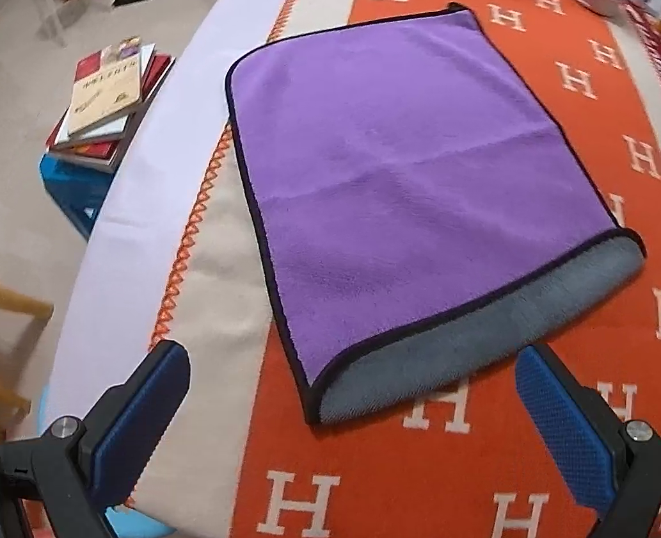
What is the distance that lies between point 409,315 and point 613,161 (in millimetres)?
269

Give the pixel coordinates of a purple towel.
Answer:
(402, 178)

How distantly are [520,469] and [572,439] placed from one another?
0.629 feet

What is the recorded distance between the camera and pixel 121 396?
0.08m

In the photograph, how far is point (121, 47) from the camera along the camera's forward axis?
0.61m

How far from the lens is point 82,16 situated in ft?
5.02

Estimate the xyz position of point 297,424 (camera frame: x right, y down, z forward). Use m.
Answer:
(-0.021, 0.100, 0.238)

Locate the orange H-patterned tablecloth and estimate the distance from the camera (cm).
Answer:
(453, 479), 22.4 cm

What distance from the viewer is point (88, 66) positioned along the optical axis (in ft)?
1.95

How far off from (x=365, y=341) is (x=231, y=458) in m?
0.12

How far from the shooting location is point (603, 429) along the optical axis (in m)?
0.07

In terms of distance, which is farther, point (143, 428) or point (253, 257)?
point (253, 257)

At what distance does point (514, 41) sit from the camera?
0.36 meters

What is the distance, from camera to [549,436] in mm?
88

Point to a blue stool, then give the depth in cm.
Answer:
(75, 186), 62.8 cm

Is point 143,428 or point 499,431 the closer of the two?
point 143,428

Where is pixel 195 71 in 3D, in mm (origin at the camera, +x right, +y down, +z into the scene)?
(-138, -193, 341)

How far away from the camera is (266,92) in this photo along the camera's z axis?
318mm

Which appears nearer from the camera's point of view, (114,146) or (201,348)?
(201,348)

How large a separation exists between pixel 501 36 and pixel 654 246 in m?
0.28
